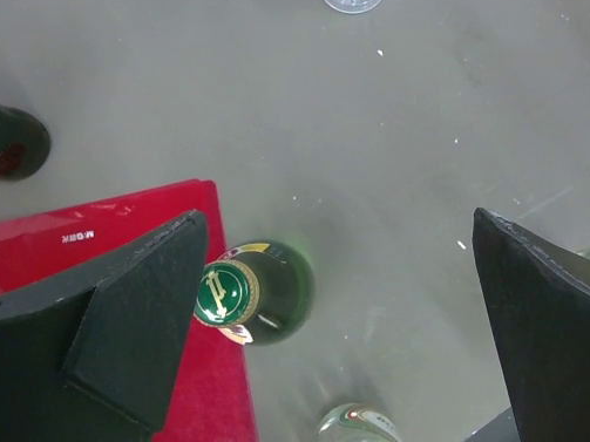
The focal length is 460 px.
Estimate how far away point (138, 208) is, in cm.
37.9
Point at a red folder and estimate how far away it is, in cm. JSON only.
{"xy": [20, 251], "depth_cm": 36.6}
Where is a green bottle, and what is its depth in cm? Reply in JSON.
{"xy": [255, 296], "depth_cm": 19.2}
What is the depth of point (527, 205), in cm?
38.5
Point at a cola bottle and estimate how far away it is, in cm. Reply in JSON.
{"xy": [2, 142], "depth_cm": 34.7}
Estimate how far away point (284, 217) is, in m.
0.380
